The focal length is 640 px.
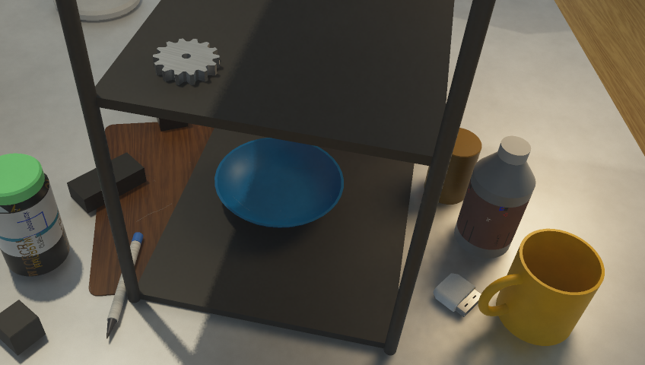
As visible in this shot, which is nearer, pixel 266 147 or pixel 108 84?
pixel 108 84

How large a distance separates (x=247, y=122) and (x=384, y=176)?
35.2 cm

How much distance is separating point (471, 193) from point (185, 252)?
0.310 m

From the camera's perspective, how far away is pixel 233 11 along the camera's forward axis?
570mm

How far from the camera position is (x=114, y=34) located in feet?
3.228

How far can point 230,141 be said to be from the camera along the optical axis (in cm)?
81.3

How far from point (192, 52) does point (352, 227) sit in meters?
0.300

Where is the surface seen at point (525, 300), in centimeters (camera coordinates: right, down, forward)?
(19.4, 11.3, 61.1)

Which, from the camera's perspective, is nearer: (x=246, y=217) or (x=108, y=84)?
(x=108, y=84)

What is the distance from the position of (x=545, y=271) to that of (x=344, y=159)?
272 mm

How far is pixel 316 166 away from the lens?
2.530 ft

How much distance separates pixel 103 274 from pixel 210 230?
120 mm

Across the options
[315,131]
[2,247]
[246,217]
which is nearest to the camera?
[315,131]

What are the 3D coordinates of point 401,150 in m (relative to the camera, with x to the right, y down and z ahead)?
(0.056, -0.022, 0.451)

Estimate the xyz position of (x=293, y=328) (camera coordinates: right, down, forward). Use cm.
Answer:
(-2.9, 14.4, 63.2)

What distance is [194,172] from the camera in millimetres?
769

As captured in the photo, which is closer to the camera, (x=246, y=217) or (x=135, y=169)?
(x=246, y=217)

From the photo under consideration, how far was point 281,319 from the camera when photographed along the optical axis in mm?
630

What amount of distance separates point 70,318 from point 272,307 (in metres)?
0.197

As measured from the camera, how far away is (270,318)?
24.82 inches

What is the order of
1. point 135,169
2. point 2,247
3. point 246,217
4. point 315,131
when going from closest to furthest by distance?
1. point 315,131
2. point 2,247
3. point 246,217
4. point 135,169

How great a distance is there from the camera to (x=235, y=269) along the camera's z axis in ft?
2.197

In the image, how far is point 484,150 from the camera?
33.40 inches
